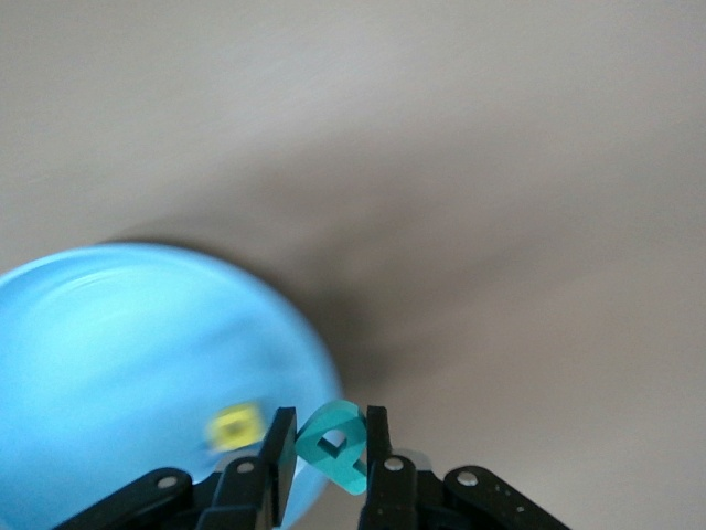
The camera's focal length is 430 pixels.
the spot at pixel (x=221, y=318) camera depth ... 9in
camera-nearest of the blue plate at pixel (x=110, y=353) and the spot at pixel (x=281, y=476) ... the spot at pixel (x=281, y=476)
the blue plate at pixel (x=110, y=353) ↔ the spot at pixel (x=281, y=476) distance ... 6in
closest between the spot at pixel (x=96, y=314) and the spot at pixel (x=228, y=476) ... the spot at pixel (x=228, y=476)
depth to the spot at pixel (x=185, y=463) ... 10in
